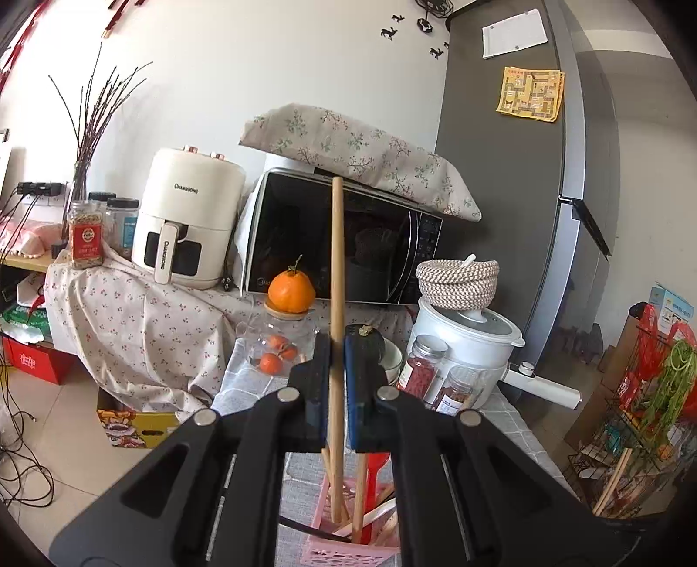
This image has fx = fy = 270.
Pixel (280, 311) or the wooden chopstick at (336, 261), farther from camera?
pixel (280, 311)
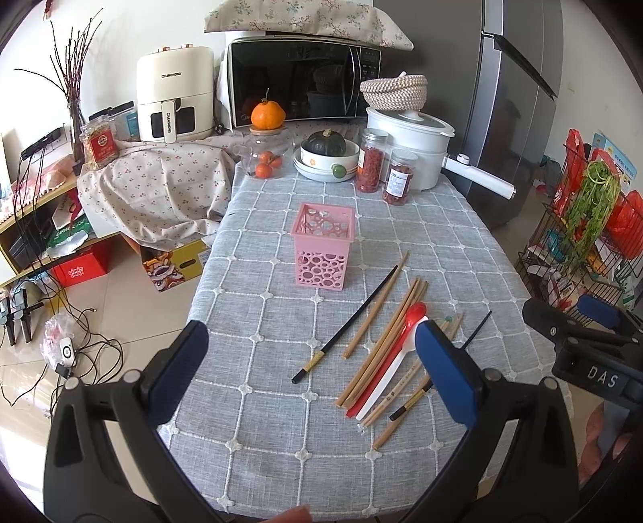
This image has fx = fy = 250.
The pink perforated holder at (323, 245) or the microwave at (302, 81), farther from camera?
microwave
